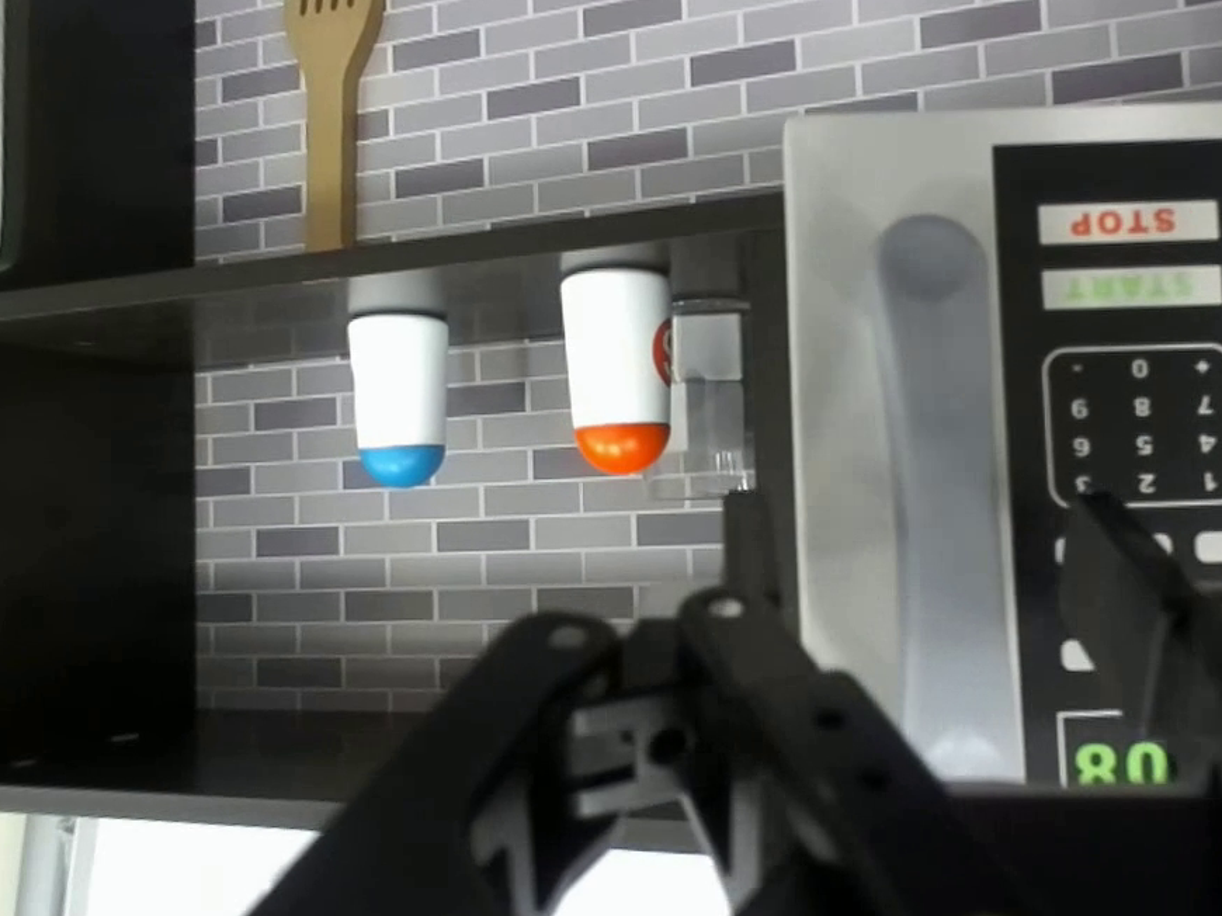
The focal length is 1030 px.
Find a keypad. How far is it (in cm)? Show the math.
Location: (1142, 424)
Edges: (1139, 348), (1145, 507)
Size in pixels = √((1145 - 1139)² + (507 - 348)²) = 159 px
Actual size ≈ 2.8 cm
Depth = focal length × actual size / size in pixels = 1030 × 2.8 / 159 = 18.1 cm
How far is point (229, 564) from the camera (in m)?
0.45
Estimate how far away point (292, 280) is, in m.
0.30
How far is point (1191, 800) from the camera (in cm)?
9.5
